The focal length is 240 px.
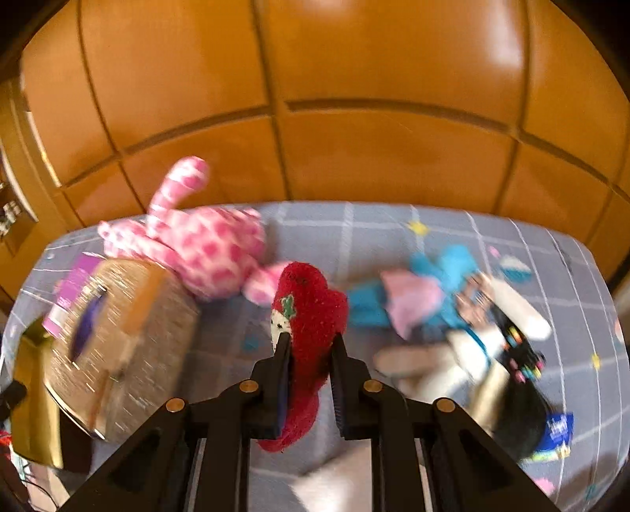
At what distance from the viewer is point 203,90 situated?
10.36 inches

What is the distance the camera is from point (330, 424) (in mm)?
182

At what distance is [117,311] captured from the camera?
5.93 inches

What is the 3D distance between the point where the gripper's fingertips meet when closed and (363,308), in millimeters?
108

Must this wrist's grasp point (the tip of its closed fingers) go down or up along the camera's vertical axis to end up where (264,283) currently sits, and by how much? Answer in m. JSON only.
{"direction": "up", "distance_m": 0.027}

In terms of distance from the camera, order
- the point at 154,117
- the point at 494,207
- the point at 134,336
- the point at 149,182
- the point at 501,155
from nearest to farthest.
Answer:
1. the point at 134,336
2. the point at 501,155
3. the point at 154,117
4. the point at 494,207
5. the point at 149,182

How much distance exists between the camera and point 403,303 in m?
0.205

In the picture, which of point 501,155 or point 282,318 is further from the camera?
point 501,155

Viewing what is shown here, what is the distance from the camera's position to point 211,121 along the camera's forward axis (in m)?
0.309

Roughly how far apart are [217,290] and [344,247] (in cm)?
16.8

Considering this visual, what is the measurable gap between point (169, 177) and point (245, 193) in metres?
0.211

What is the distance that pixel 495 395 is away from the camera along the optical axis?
0.481 feet

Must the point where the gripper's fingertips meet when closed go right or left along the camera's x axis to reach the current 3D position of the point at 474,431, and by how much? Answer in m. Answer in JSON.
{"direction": "right", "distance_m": 0.049}

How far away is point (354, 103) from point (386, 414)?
350 millimetres

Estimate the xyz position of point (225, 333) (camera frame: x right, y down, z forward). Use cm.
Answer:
(-9.2, 6.4, 24.9)

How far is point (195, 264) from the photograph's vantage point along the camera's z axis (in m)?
0.195

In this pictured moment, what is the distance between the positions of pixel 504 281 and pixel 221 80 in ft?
1.602

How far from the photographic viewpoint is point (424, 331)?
8.98 inches

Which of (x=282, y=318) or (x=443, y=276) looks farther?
(x=443, y=276)

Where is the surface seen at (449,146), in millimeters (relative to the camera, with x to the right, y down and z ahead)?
(211, -194, 284)

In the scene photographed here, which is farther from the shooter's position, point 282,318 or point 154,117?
point 154,117

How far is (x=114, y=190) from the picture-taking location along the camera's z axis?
1.404 feet

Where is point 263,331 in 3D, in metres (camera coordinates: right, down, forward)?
(-0.049, 0.060, 0.248)

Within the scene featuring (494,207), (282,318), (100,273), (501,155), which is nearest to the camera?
(282,318)

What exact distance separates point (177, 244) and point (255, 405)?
6.80 inches

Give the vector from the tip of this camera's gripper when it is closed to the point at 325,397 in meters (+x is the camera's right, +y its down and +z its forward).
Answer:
(0.013, 0.075, 0.071)

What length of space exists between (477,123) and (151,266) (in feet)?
1.478
